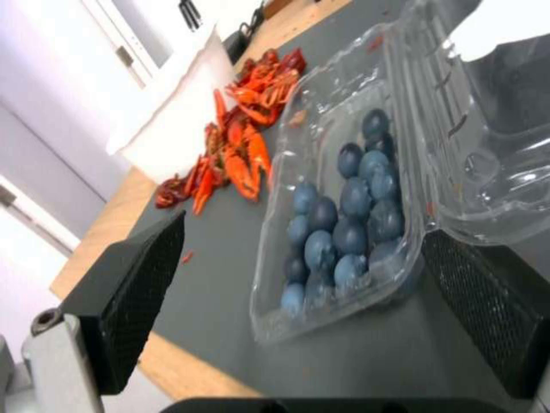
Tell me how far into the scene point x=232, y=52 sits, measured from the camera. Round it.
Point x=232, y=52 sits about 64 centimetres away.
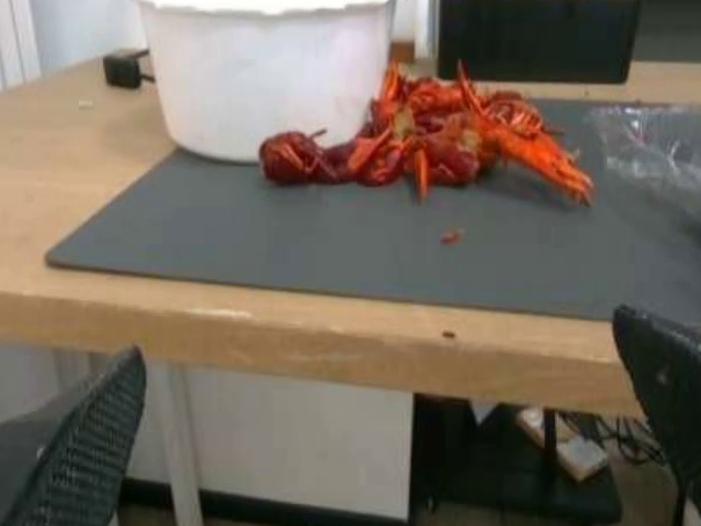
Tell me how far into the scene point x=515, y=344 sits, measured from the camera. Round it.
Point x=515, y=344 sits about 26 centimetres away.
